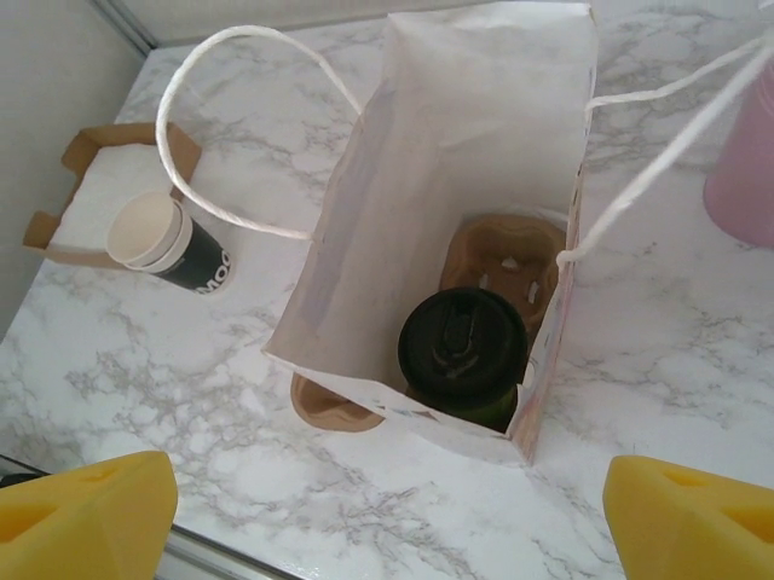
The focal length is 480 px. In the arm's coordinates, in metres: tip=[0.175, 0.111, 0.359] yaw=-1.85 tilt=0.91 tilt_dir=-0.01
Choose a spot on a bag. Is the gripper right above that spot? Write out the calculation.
Bag: pixel (399, 181)
Going straight down, the gripper lands at: (525, 508)
Gap right in the image ≈ -0.048 m
Gap up in the image ≈ 0.205 m
Image right, in the arm's axes = (cos(yaw), sin(yaw)) = (cos(-1.85), sin(-1.85)) = (-0.276, -0.961)
Image up, in the arm's axes = (-sin(yaw), cos(yaw)) = (0.961, -0.276)
Move = gap right × image right + gap up × image up = -0.048 × (-0.276, -0.961) + 0.205 × (0.961, -0.276) = (0.210, -0.010) m
Target = tip + move = (0.175, 0.111) + (0.210, -0.010) = (0.385, 0.101) m
Length of the move = √(0.210² + (-0.010)²) = 0.210 m
Lined up (within 0.02 m)? 0.210 ≥ 0.02, so no
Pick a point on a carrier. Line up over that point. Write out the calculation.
Carrier: pixel (513, 254)
Going straight down, the gripper lands at: (525, 508)
Gap right in the image ≈ 0.015 m (measured in the arm's xy plane; from this camera angle, the point appears left of the landing spot)
Gap up in the image ≈ 0.226 m
Image right, in the arm's axes = (cos(yaw), sin(yaw)) = (cos(-1.85), sin(-1.85)) = (-0.276, -0.961)
Image up, in the arm's axes = (-sin(yaw), cos(yaw)) = (0.961, -0.276)
Move = gap right × image right + gap up × image up = 0.015 × (-0.276, -0.961) + 0.226 × (0.961, -0.276) = (0.213, -0.077) m
Target = tip + move = (0.175, 0.111) + (0.213, -0.077) = (0.388, 0.034) m
Length of the move = √(0.213² + (-0.077)²) = 0.226 m
Lined up to begin with (within 0.02 m)? 0.226 ≥ 0.02, so no
